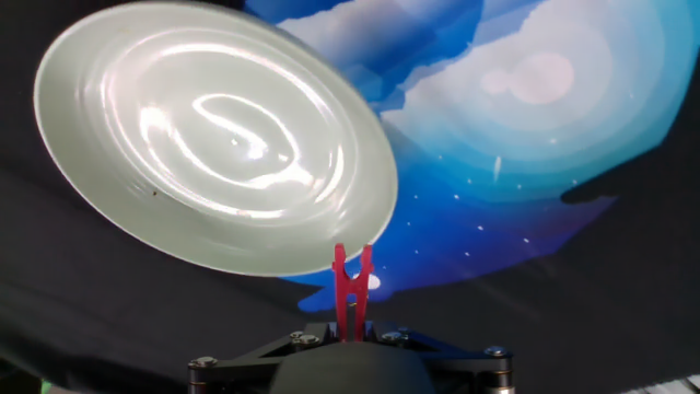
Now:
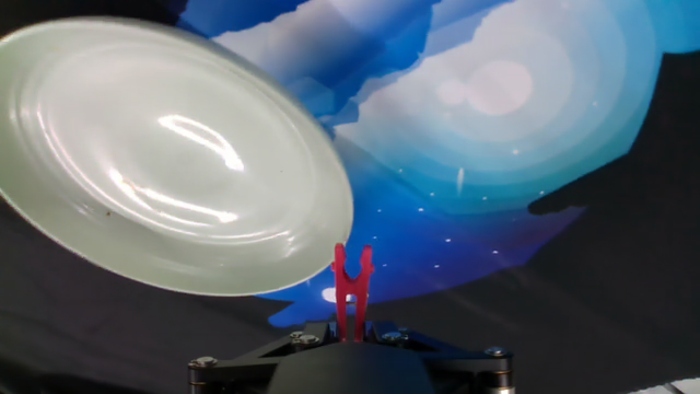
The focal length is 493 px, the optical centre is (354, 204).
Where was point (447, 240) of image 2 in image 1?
[480, 227]
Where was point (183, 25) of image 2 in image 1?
[247, 10]
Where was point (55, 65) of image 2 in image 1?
[123, 46]
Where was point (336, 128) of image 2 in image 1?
[382, 114]
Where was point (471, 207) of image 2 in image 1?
[505, 195]
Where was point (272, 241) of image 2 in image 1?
[313, 223]
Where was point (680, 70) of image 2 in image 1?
out of view
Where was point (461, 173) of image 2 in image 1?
[498, 161]
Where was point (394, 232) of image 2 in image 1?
[428, 219]
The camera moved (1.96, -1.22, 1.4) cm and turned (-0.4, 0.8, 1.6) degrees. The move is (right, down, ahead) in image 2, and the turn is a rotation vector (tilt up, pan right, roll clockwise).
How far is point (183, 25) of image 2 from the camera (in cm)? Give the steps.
In image 1: (247, 10)
Lens distortion: small
Without the rotation = (247, 10) rotated by (0.4, -0.8, -1.6) degrees = (234, 9)
Parallax in x = 234 - 183 = 51 px
Pixels from centre = 234 - 354 = -120 px
Depth = (focal length · move right - pixels from centre · move ahead) / parallax = (493 · 1.96 - (-120) · 1.4) / 51 = (966.28 - (-168)) / 51 = 1134.28 / 51 = 22.2 cm
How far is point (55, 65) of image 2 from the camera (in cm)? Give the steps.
In image 1: (123, 46)
Lens distortion: small
Without the rotation = (123, 46) rotated by (0.4, -0.8, -1.6) degrees = (110, 48)
Parallax in x = 110 - 55 = 55 px
Pixels from centre = 110 - 354 = -244 px
Depth = (focal length · move right - pixels from centre · move ahead) / parallax = (493 · 1.96 - (-244) · 1.4) / 55 = (966.28 - (-341.6)) / 55 = 1307.88 / 55 = 23.8 cm
